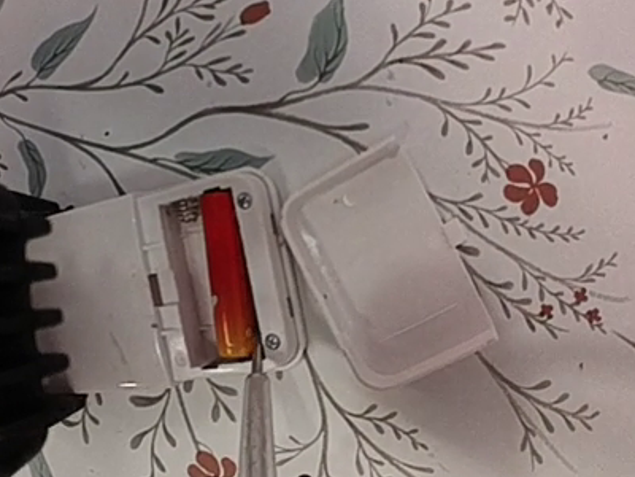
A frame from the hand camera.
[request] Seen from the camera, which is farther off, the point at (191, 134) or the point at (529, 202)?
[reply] the point at (191, 134)
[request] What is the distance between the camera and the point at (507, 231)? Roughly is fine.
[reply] Close to 13 cm.
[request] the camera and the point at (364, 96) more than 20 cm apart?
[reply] no
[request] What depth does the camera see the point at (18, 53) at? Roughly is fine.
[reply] 17 cm from the camera.
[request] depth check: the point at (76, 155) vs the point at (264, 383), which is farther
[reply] Looks like the point at (76, 155).
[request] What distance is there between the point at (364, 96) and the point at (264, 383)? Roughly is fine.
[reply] It's about 8 cm.
